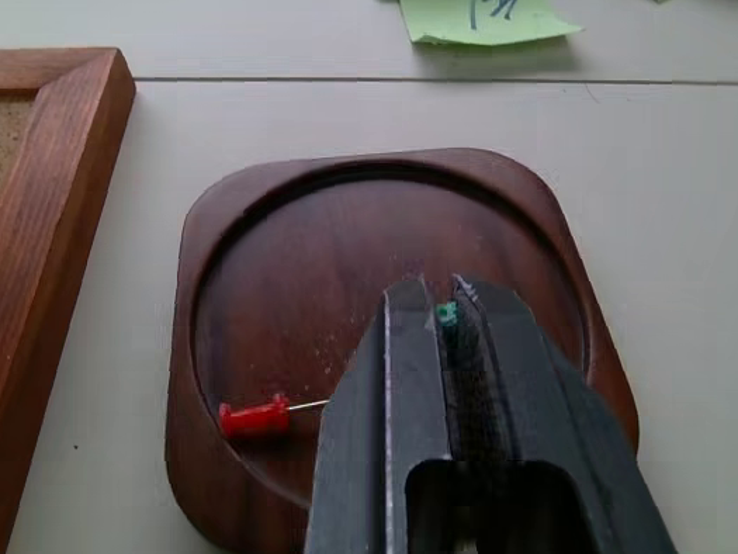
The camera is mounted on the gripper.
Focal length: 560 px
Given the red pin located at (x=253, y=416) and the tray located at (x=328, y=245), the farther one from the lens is the tray.
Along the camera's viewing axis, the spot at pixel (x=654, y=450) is 11.6 centimetres out.
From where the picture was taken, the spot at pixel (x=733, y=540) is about 10.8 centimetres away.
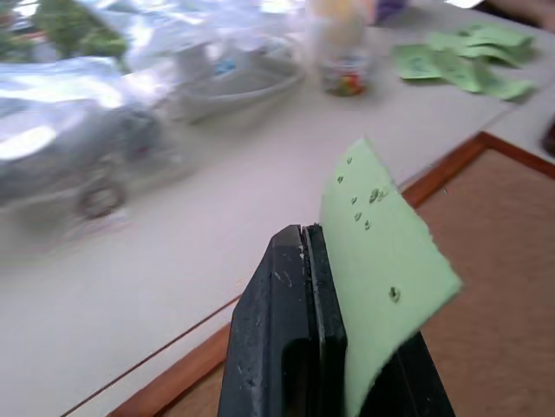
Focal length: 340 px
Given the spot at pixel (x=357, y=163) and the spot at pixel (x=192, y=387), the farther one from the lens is the spot at pixel (x=192, y=387).
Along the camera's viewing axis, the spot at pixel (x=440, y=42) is 47.0 centimetres out.
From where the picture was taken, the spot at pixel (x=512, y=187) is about 29.4 centimetres away.
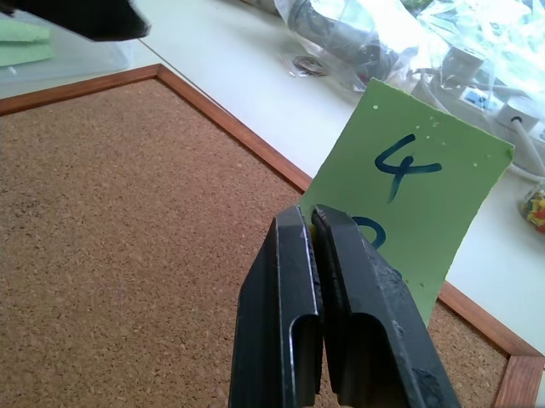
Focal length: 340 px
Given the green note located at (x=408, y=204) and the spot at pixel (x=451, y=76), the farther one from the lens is the spot at pixel (x=451, y=76).
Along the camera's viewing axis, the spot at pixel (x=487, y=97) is 30.4 centimetres out.
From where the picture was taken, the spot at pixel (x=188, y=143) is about 27.2 centimetres away.
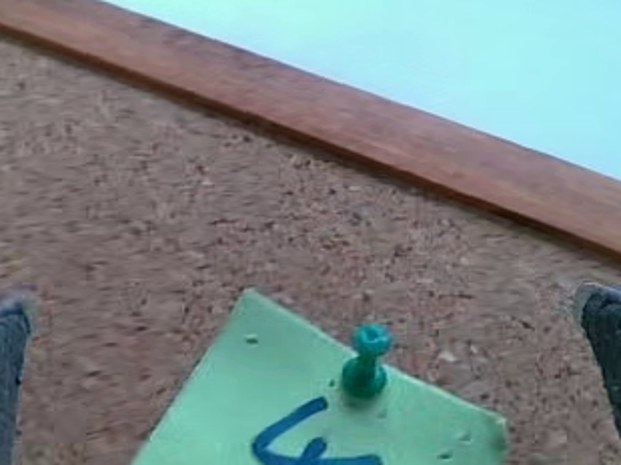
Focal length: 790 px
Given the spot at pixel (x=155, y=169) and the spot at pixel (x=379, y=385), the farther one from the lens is the spot at pixel (x=155, y=169).
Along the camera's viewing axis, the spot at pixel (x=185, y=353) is 13.6 centimetres out.
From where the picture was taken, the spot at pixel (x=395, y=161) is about 16.7 centimetres away.
